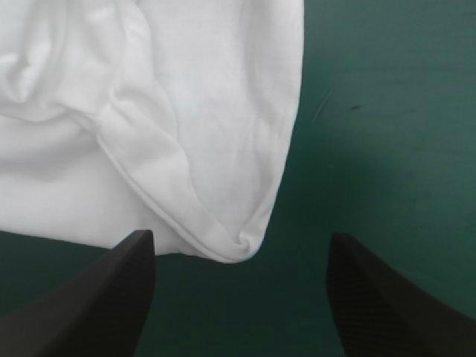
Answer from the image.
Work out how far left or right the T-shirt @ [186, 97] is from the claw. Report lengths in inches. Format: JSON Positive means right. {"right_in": -0.9}
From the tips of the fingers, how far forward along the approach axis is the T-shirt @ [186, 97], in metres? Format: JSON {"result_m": 0.046}
